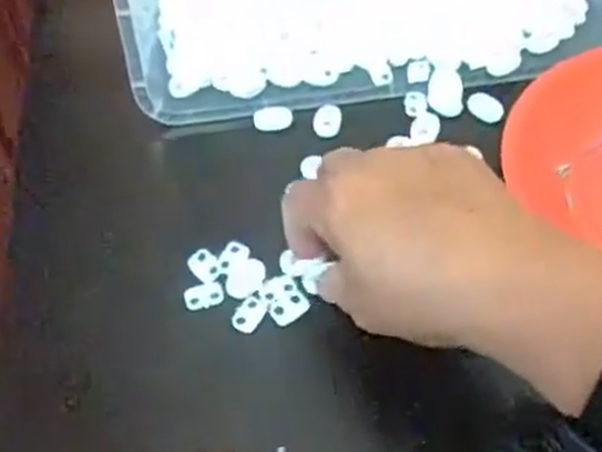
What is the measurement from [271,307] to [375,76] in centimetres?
16.4

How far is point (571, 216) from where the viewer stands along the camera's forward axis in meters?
0.435

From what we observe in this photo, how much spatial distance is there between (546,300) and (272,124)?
0.769 feet

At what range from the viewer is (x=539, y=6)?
1.704 feet

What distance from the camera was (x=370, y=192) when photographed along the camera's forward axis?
333 mm

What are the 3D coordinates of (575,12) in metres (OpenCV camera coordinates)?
(0.171, -0.133, 0.513)

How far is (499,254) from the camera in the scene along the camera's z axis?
0.309 metres

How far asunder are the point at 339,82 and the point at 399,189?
0.181 metres

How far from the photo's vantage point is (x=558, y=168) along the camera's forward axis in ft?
1.471

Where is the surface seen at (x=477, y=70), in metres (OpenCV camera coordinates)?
(0.105, -0.093, 0.495)

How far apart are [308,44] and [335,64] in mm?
23

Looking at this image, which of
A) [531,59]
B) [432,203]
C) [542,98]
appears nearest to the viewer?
[432,203]

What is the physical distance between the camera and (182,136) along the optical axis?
49.2 cm

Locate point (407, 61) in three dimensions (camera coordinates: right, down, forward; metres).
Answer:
(0.064, -0.099, 0.502)

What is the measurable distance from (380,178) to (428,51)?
0.193 metres

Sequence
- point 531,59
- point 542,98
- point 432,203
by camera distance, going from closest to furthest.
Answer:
point 432,203
point 542,98
point 531,59

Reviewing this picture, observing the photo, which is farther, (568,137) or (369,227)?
(568,137)

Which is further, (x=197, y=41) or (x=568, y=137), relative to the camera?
(x=197, y=41)

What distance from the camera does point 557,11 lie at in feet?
1.688

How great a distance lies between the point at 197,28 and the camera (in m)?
0.511

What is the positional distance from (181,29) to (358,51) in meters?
0.109

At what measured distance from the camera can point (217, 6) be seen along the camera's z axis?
0.518m

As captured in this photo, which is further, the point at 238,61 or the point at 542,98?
the point at 238,61
